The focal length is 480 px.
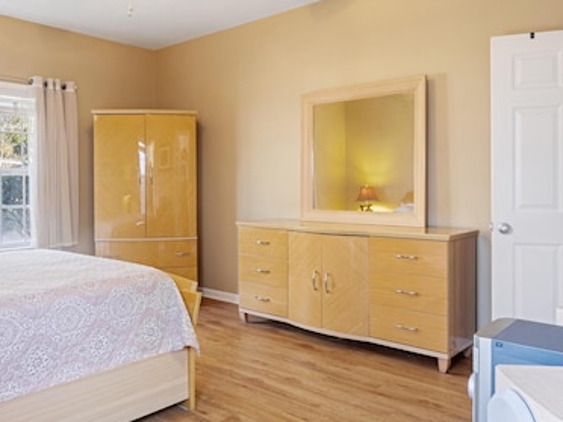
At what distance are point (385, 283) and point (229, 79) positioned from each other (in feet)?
8.34

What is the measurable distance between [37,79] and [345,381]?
3.54 m

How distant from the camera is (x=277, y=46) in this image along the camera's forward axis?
14.1ft

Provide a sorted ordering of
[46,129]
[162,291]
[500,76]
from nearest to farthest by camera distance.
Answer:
[162,291] < [500,76] < [46,129]

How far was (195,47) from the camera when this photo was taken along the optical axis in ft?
16.0

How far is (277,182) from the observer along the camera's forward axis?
441cm

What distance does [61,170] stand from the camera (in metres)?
4.19

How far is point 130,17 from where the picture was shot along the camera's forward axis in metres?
4.07

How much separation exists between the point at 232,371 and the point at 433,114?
89.5 inches

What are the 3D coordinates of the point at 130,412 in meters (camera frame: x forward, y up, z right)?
(2.26, -0.97, -0.73)

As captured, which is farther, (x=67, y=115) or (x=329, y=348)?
(x=67, y=115)

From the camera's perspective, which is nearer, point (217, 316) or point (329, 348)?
point (329, 348)

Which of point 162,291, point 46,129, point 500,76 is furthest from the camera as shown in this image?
point 46,129

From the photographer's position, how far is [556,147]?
3005 mm

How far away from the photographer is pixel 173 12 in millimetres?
4032

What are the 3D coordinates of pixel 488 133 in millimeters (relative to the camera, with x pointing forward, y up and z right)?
(3339, 521, 1353)

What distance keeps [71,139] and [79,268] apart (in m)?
2.32

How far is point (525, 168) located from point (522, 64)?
25.0 inches

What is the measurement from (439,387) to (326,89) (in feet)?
7.72

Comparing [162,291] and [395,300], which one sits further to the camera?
[395,300]

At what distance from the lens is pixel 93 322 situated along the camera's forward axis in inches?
81.1

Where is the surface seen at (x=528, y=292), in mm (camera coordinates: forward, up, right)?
(3098, -484, 1466)

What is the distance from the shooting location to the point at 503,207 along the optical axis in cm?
314
